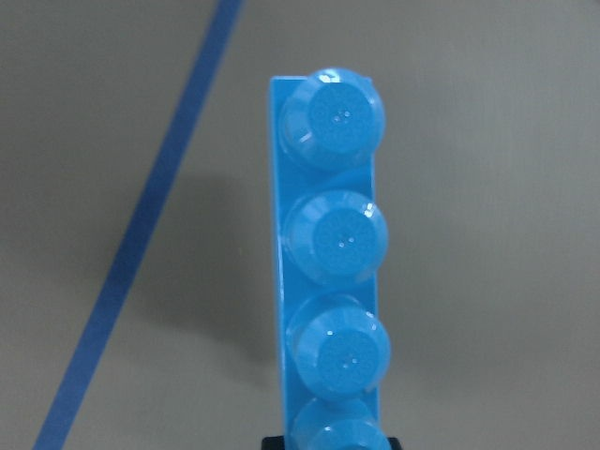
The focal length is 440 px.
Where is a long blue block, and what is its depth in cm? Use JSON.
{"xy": [328, 116], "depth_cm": 10.8}
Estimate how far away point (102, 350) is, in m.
0.176
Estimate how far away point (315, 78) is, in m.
0.109
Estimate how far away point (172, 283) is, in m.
0.183
